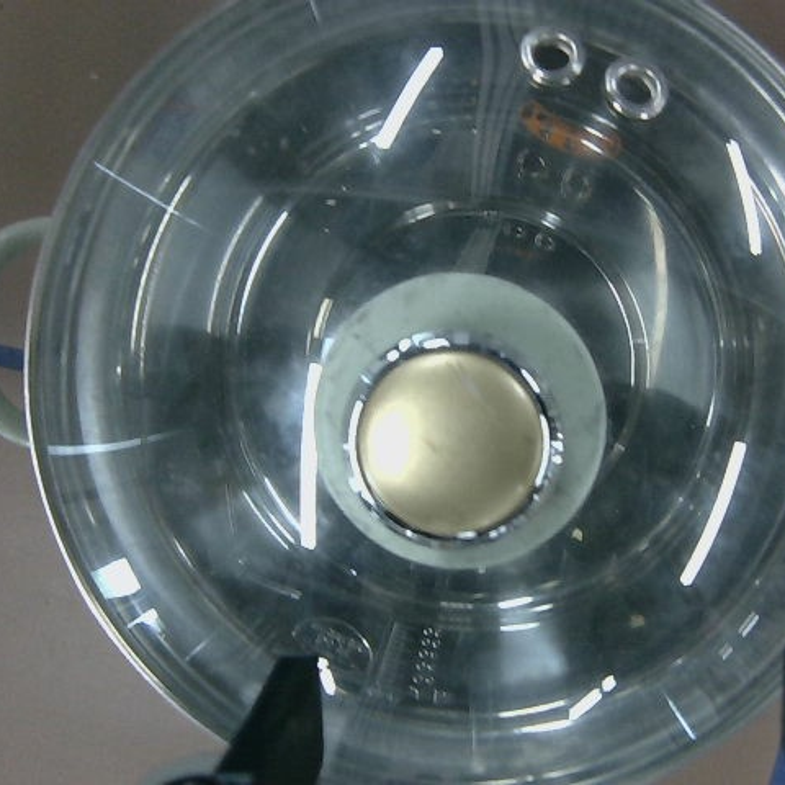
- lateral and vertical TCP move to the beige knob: Left: 20 mm, up: 53 mm.
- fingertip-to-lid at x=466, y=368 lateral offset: Left: 17 mm.
